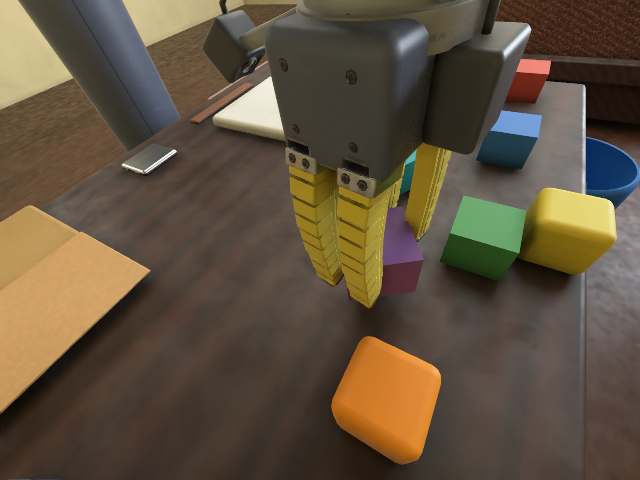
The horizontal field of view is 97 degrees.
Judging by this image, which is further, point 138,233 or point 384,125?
point 138,233

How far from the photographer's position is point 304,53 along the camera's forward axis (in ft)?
0.297

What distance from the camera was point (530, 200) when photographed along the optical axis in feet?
1.043

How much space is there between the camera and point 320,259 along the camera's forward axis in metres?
0.179

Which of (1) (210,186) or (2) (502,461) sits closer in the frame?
(2) (502,461)

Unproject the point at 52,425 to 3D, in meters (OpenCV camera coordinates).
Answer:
(-0.210, 0.145, 0.221)

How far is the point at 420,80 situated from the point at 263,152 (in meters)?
0.376

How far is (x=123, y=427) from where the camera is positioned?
21.5 cm

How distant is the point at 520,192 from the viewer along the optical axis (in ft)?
1.075

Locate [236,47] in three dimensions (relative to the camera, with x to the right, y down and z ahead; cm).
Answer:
(-4.3, -10.0, 14.7)

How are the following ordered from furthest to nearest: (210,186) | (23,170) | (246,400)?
1. (23,170)
2. (210,186)
3. (246,400)

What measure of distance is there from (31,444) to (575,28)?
213.6 cm

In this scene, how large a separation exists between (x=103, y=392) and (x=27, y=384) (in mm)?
56

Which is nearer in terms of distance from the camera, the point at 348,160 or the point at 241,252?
the point at 348,160

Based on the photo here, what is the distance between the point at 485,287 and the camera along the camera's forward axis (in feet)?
0.843

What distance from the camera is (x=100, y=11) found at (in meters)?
0.478

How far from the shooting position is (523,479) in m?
0.174

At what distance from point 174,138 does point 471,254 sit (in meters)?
0.502

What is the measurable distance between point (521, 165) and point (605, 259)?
108.4 centimetres

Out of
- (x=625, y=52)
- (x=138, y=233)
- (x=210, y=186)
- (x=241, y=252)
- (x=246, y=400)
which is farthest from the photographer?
(x=625, y=52)

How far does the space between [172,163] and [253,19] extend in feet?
15.367

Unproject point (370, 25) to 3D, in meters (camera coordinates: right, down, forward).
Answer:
(0.014, -0.061, 0.081)

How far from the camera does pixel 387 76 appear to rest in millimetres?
80
